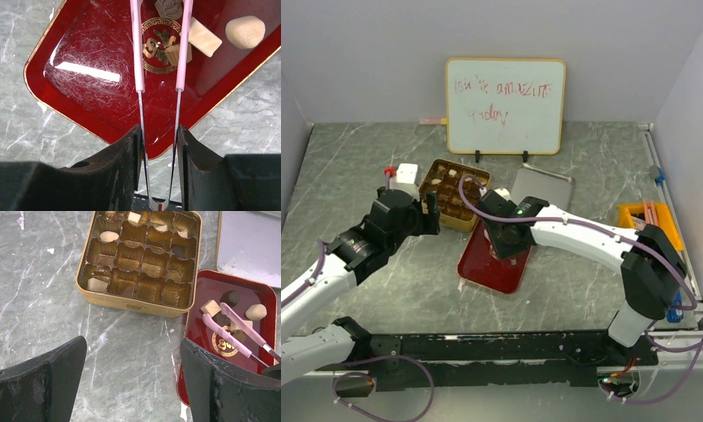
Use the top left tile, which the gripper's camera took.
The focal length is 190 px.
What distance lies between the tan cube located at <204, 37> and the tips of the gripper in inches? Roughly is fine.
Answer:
approx. 4 in
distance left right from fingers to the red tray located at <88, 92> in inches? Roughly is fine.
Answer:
3 in to the left
